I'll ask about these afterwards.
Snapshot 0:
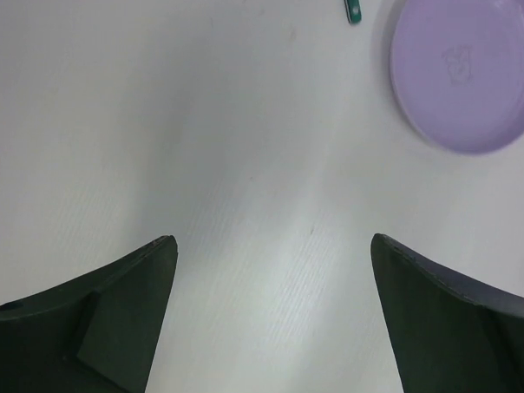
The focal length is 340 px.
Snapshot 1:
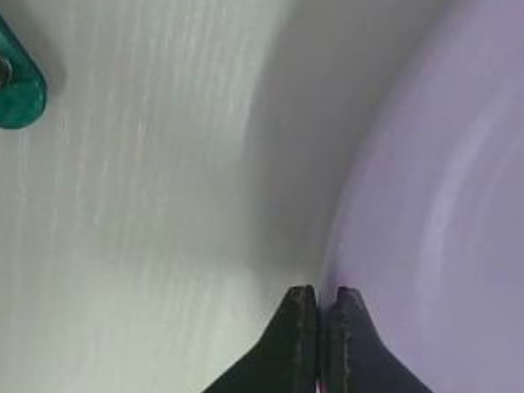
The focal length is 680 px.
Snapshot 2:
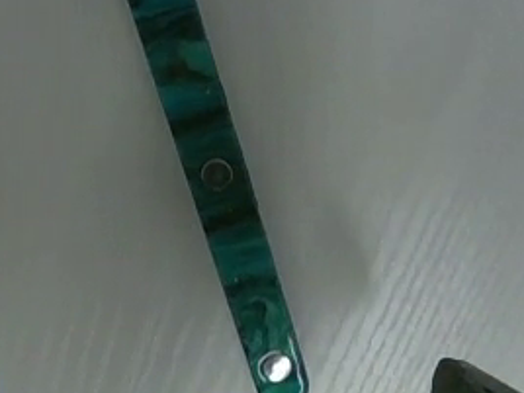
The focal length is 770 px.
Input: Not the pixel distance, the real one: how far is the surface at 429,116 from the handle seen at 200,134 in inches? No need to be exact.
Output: roughly 2 inches
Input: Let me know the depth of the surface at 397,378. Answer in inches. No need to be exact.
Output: roughly 7 inches
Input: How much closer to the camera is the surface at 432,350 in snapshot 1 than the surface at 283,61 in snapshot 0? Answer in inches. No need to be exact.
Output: 6 inches
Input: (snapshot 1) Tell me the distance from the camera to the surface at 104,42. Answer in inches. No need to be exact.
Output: roughly 5 inches
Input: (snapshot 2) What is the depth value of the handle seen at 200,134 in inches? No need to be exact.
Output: roughly 6 inches
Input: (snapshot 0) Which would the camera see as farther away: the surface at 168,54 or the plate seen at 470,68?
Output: the plate seen at 470,68
